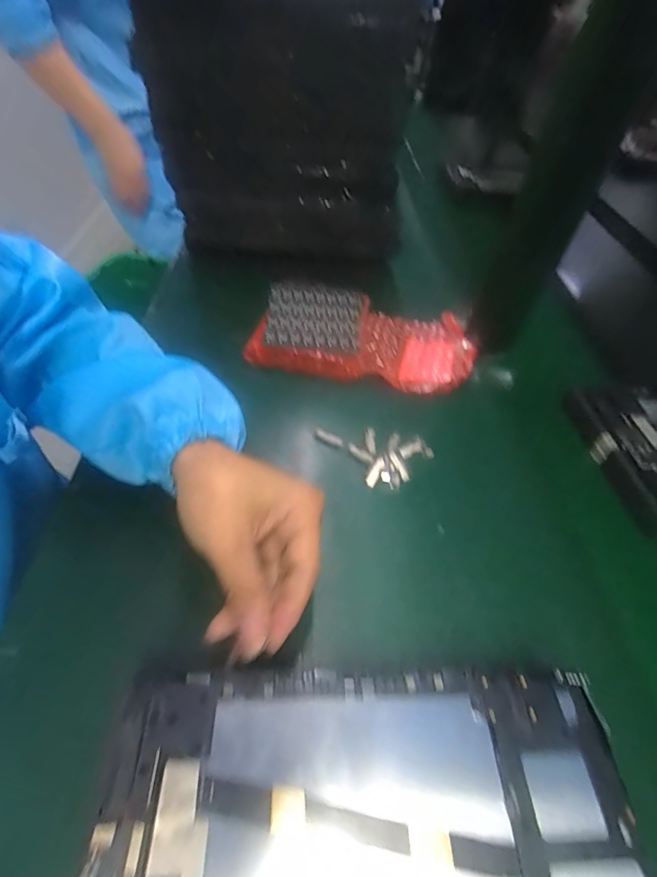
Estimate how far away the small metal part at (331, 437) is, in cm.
35.2
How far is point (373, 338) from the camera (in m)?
0.410
